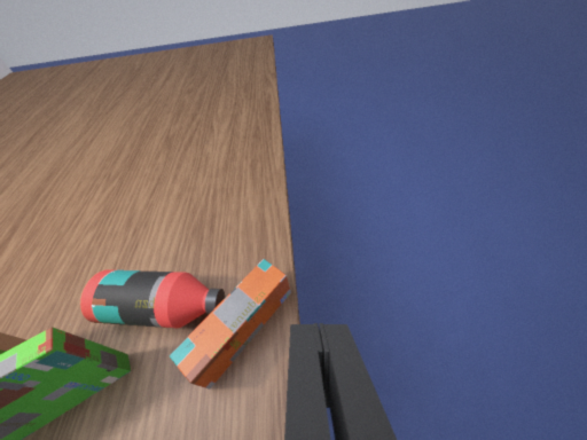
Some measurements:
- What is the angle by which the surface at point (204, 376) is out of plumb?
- 1°
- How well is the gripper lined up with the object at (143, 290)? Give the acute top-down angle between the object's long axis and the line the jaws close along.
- 5°
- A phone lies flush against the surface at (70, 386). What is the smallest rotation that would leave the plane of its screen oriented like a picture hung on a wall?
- 0°
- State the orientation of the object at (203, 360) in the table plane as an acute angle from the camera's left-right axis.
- 50°
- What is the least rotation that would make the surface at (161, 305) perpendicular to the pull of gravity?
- 33°
